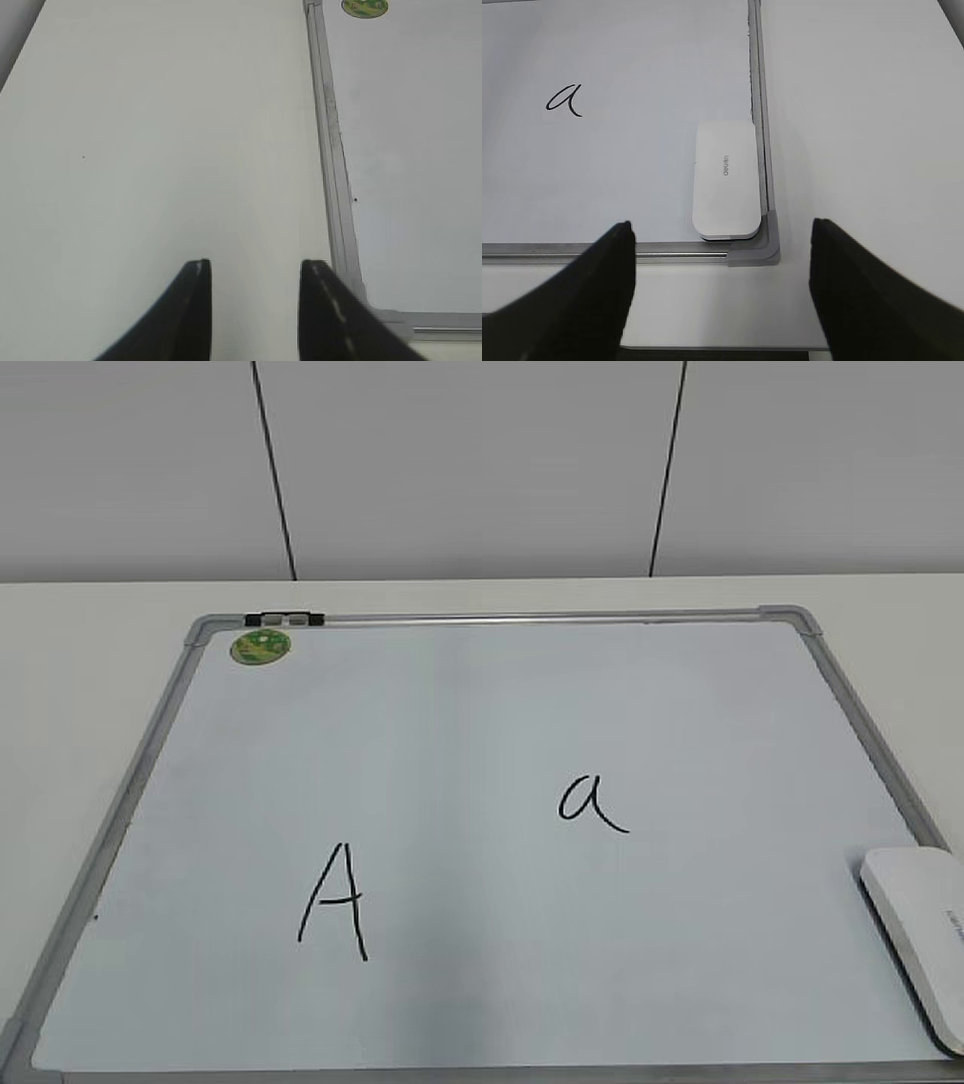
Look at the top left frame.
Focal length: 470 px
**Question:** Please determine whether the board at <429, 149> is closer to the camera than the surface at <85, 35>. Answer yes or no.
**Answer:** yes

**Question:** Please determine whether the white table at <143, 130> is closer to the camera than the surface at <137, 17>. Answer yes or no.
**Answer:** yes

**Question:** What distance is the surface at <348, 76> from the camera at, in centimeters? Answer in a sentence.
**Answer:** The distance between the lens and the surface at <348, 76> is 50.6 cm.

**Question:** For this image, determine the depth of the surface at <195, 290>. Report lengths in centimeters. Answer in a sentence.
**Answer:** The surface at <195, 290> sits 9.8 cm from the camera.

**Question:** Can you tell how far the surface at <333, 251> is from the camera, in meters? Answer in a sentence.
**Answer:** Measured from the camera, the surface at <333, 251> is 0.377 m away.

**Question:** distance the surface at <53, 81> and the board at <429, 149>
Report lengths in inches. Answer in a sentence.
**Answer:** The vector from the surface at <53, 81> to the board at <429, 149> has a length of 15.9 in.

